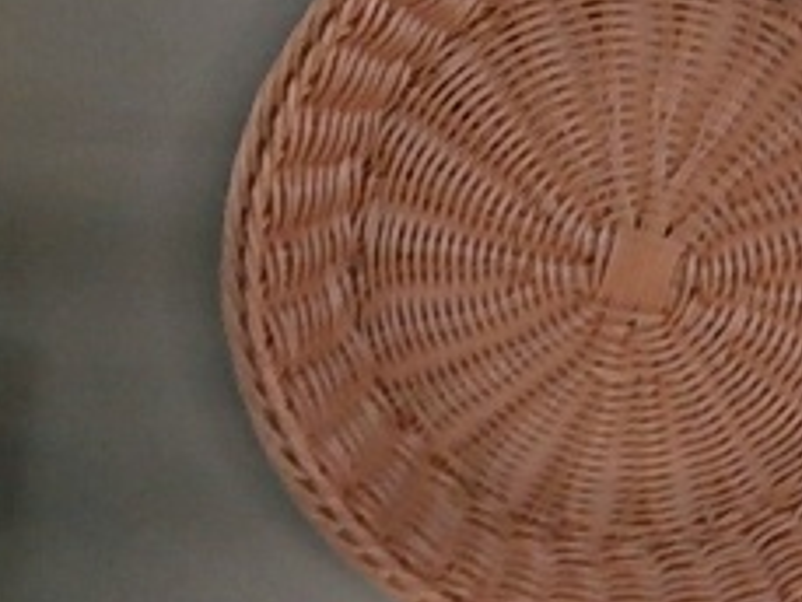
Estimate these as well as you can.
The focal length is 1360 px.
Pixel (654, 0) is 1.6 cm above the table.
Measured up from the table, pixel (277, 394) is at 5.0 cm.
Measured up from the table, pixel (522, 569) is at 3.1 cm.
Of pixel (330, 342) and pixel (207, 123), pixel (330, 342) is higher.
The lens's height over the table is 52.4 cm.
